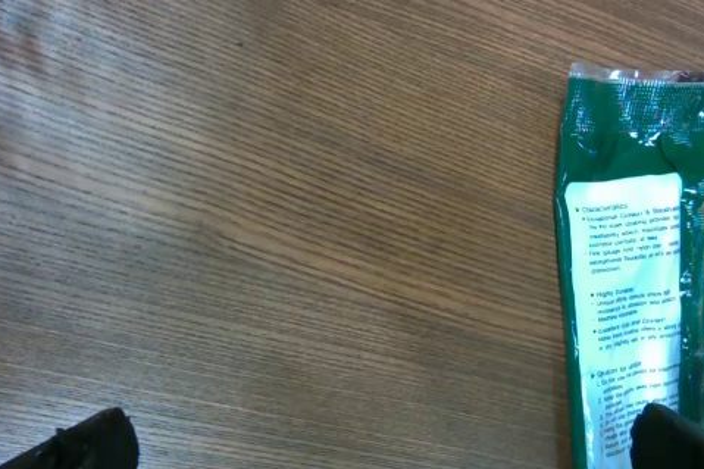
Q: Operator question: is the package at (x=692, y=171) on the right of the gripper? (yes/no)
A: Yes
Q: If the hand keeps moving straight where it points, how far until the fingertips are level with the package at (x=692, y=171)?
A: 129 mm
